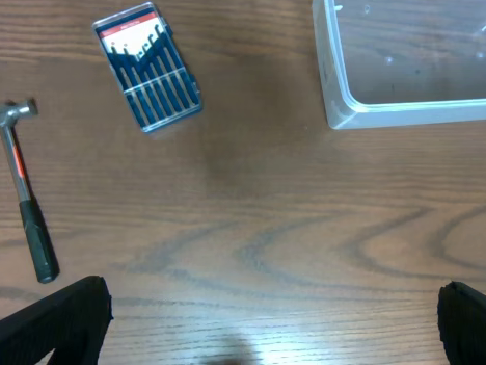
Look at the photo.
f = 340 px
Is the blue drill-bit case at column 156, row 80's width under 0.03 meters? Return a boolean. False
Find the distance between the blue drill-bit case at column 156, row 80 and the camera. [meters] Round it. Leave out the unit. 0.36
